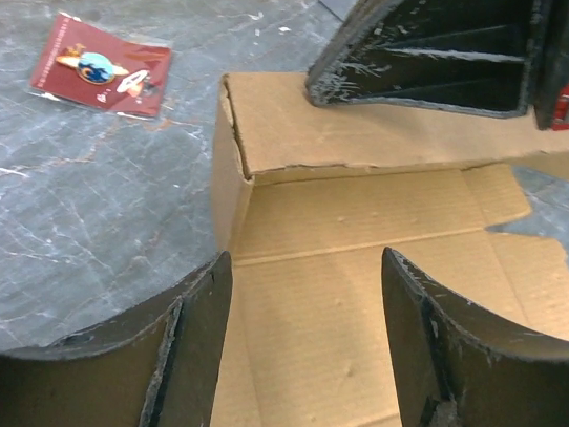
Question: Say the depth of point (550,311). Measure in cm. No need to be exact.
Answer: Looks like 25 centimetres.

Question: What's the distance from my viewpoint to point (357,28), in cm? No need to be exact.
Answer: I'd estimate 14 centimetres.

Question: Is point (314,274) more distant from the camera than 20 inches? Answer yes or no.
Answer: no

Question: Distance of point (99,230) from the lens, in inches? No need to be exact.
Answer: Its depth is about 9 inches.

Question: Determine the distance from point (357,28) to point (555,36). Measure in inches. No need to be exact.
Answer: roughly 2 inches

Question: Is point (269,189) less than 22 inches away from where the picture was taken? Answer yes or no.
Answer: yes

